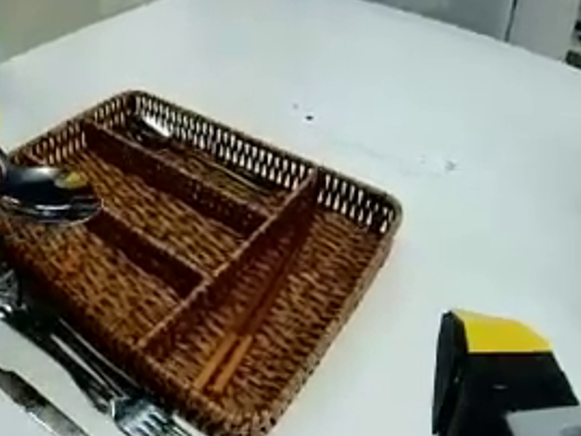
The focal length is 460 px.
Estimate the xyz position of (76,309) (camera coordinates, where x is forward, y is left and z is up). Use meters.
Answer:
(0.306, 0.151, -0.074)

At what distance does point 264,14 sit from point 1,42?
2497mm

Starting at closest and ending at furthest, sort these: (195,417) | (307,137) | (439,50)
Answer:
(195,417) < (307,137) < (439,50)

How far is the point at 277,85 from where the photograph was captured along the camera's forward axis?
2.243ft

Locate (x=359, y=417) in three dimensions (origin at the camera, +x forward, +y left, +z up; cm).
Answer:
(33.3, -6.1, -15.7)

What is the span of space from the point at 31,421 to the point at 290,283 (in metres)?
0.240

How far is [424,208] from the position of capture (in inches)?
20.26

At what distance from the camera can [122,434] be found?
29.2 cm

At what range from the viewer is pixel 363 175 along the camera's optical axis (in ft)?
1.786

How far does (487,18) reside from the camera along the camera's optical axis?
1.003m

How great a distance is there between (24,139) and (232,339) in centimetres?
37.8

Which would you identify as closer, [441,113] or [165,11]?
[441,113]

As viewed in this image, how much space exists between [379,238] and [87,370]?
29.1 centimetres

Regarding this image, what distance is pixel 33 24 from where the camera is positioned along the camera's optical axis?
2667 millimetres

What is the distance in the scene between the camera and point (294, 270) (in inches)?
16.10

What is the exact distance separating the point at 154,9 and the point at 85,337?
79.5cm

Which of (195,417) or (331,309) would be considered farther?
(331,309)

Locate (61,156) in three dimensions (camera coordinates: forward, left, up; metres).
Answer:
(0.461, 0.254, 0.063)

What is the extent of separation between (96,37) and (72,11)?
2.752m

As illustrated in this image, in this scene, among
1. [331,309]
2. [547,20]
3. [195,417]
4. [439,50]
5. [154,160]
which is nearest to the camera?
[195,417]

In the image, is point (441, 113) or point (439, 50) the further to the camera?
point (439, 50)

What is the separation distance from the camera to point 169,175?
0.441m

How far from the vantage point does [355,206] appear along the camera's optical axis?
1.483ft
